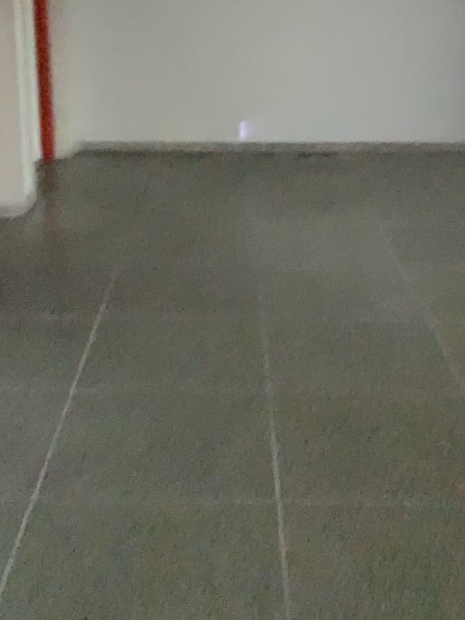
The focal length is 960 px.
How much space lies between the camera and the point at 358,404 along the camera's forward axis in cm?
333

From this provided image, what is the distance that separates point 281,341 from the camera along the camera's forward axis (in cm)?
382

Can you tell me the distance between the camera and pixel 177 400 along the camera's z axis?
335 cm

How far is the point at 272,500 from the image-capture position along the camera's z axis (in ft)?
9.10

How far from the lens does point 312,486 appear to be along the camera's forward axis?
285 centimetres

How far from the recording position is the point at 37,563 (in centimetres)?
249

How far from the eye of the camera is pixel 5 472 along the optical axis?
2.89m

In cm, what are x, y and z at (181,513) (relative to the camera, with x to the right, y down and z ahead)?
(-14, 55, 270)

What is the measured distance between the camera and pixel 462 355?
3725 millimetres

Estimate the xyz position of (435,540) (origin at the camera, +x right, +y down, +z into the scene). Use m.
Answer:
(0.53, 0.60, 2.61)

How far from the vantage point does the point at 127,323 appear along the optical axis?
3.98 meters
